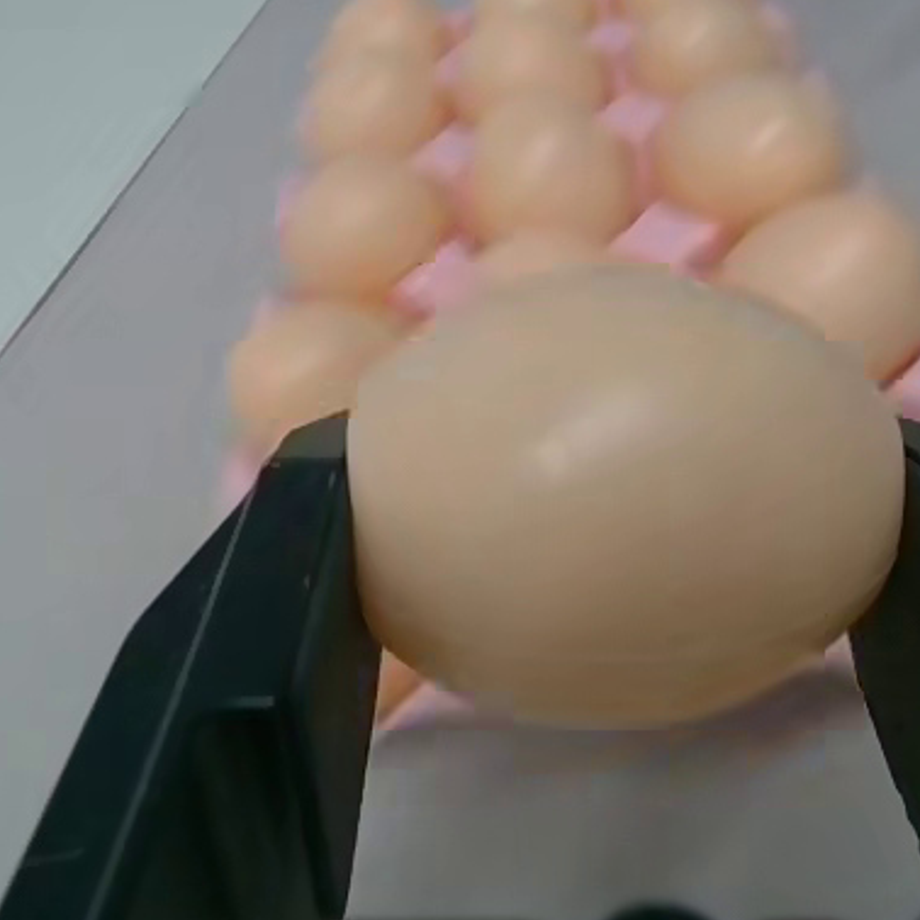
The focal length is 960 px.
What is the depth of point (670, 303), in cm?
8.1
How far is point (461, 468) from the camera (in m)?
0.074
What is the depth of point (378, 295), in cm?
20.6
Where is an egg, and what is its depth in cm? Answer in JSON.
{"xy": [624, 490], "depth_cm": 7.2}
